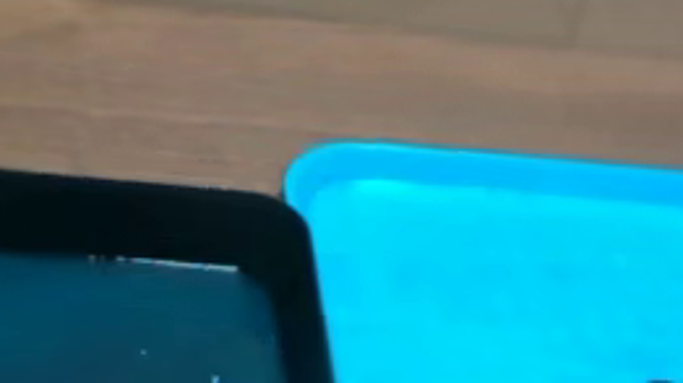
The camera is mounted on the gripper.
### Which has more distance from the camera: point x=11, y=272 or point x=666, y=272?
point x=666, y=272

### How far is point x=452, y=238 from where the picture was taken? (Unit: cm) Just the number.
42.1

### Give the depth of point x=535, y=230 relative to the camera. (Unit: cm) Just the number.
44.1

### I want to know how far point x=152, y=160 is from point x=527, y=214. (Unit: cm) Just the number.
19.3

